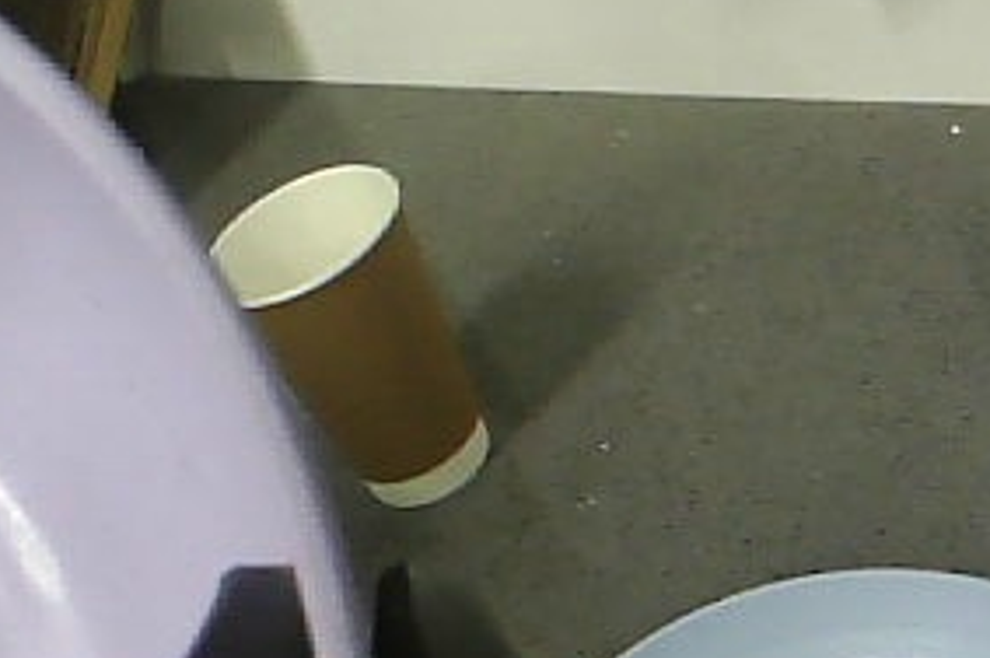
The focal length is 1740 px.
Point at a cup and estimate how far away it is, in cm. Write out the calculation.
Location: (372, 334)
Endpoints: (287, 184), (442, 494)
Size in pixels = √((442 - 287)² + (494 - 184)²) = 347 px
True size ≈ 14.7 cm
Distance = focal length × true size / size in pixels = 1740 × 14.7 / 347 = 73.7 cm
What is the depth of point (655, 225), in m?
0.828
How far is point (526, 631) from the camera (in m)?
0.640
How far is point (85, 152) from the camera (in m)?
0.117
